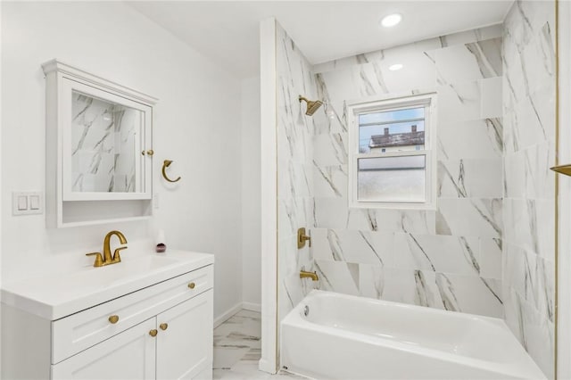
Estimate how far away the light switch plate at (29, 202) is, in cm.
136.9
